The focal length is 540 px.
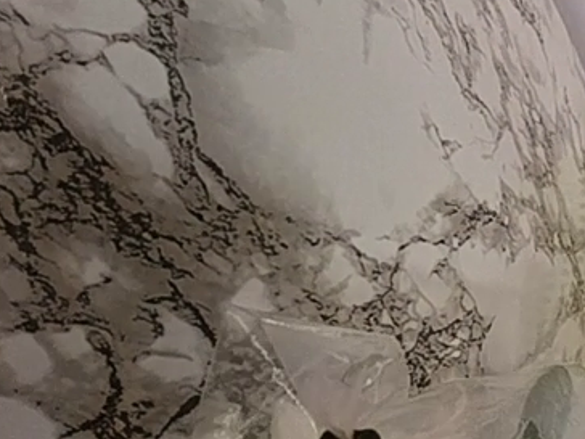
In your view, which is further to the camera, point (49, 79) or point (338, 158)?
point (338, 158)

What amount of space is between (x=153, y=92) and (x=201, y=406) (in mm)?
72

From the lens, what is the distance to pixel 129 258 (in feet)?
0.359

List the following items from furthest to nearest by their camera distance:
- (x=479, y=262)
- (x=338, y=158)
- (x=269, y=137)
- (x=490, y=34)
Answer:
1. (x=490, y=34)
2. (x=479, y=262)
3. (x=338, y=158)
4. (x=269, y=137)

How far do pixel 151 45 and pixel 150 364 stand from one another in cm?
6.9

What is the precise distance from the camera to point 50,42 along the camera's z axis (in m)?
0.095

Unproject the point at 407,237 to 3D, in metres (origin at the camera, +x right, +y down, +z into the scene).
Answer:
(0.041, 0.007, 0.192)

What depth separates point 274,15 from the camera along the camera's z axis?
0.142 meters

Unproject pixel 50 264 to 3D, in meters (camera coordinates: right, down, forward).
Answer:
(-0.046, 0.009, 0.096)

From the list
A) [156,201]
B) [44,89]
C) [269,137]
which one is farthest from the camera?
[269,137]

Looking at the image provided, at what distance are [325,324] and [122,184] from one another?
0.075m

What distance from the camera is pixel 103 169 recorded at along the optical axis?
4.14 inches

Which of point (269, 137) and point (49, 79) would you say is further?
point (269, 137)

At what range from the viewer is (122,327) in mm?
108

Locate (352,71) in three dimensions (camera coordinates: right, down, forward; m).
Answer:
(0.019, -0.047, 0.169)

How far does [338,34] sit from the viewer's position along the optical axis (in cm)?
16.4

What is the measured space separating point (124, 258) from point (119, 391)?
0.028 metres

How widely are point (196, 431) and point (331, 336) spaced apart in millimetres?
53

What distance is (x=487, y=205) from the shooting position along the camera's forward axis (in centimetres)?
25.0

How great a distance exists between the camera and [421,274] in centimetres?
20.0

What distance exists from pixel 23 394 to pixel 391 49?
16.0 cm

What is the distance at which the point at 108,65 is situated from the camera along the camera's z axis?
10.5 cm

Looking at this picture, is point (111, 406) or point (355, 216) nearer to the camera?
point (111, 406)
